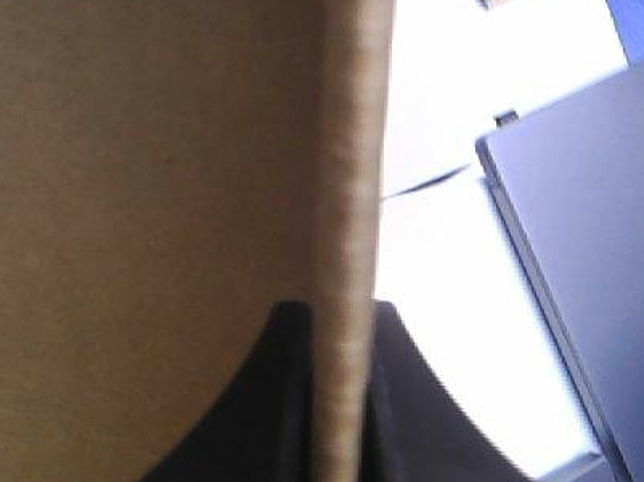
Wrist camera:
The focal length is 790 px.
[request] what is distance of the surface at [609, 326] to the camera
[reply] 49.0 cm
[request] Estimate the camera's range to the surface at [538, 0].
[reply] 63.1 cm
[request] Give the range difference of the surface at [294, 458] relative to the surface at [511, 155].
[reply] -39.4 cm
